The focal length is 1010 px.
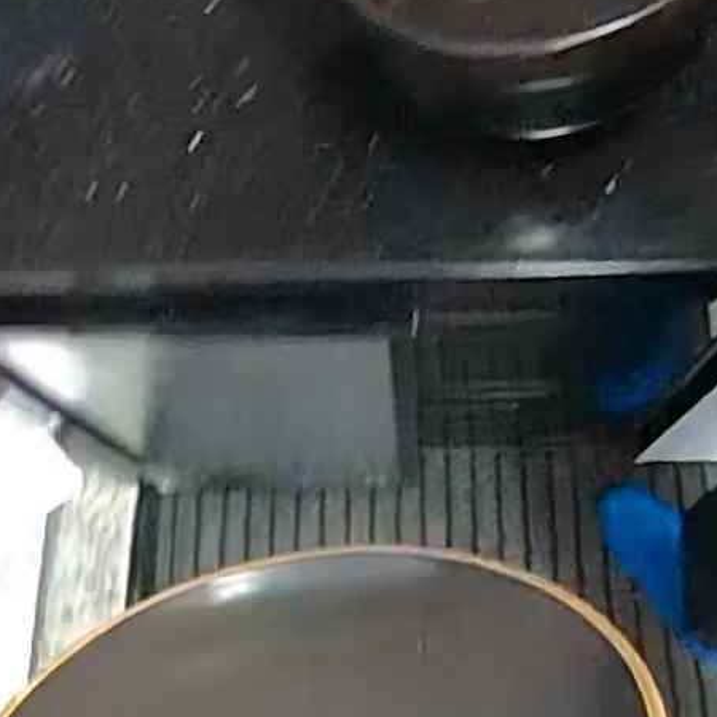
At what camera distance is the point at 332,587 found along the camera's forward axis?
1.295 feet

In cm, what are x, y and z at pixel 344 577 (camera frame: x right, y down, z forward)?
(-0.5, 8.6, 40.2)

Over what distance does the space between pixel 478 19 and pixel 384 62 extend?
0.221 feet

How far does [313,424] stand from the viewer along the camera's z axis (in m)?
1.223

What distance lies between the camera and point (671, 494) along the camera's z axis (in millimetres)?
1253

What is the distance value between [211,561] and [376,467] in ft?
0.789

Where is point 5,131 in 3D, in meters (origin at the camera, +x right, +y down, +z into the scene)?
(-0.237, -0.153, 0.677)

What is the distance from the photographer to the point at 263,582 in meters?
0.398

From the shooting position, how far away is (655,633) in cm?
120.9

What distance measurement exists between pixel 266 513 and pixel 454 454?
24.8cm

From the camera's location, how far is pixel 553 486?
1.260 m

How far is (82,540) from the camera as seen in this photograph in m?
1.220

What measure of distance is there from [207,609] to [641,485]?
0.962 m

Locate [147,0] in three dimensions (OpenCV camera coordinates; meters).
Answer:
(-0.142, -0.241, 0.669)

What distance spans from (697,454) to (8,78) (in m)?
0.914

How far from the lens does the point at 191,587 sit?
418 millimetres

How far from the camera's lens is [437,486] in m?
1.266
